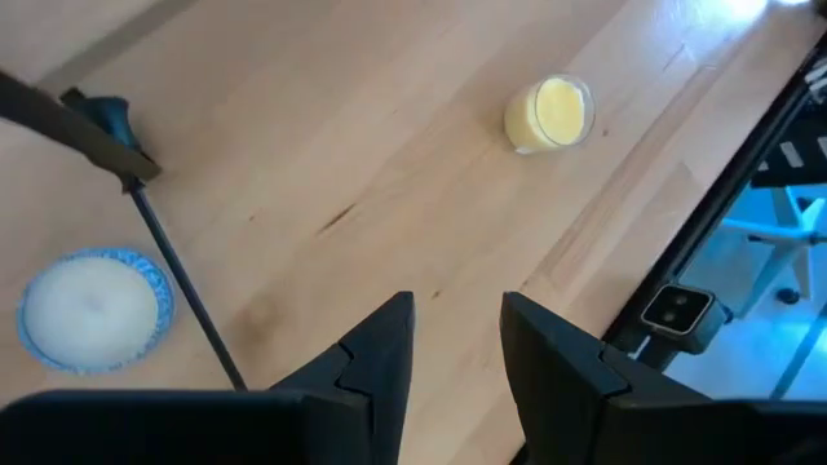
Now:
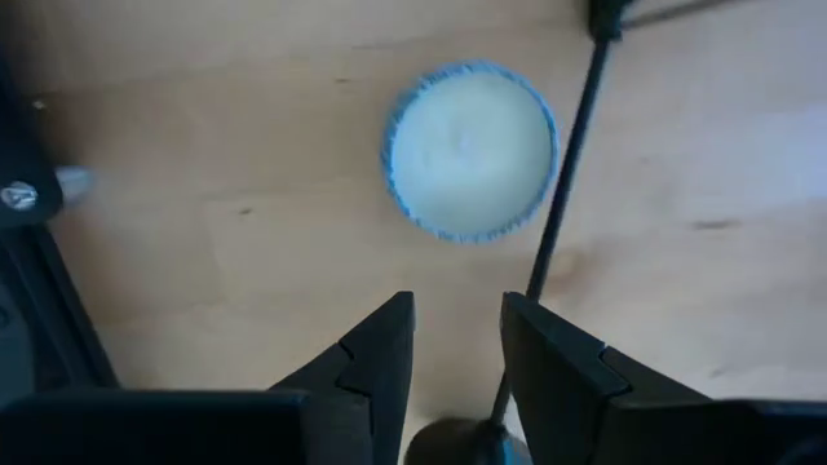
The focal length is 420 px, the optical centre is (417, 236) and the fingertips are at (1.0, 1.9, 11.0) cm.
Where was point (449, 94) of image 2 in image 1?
[58, 282]
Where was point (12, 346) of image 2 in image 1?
out of view
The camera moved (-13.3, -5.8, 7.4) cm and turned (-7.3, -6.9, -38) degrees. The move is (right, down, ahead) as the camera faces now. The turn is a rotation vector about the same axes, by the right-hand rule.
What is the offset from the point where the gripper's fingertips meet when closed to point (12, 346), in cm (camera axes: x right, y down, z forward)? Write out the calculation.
In image 1: out of view, so can't triangulate
Depth ≈ 15.1 cm
Right of the camera = (x - centre x) × depth / focal length = (12 - 417) × 15.1 / 420 = -14.6 cm
Down from the camera = (y - centre y) × depth / focal length = (346 - 236) × 15.1 / 420 = 4.0 cm
From the fingertips = (right, down, depth) - fingertips = (-14.6, 4.0, 15.1) - (1.0, 1.9, 11.0) = (-15.6, 2.1, 4.1) cm
Between the fingers? no
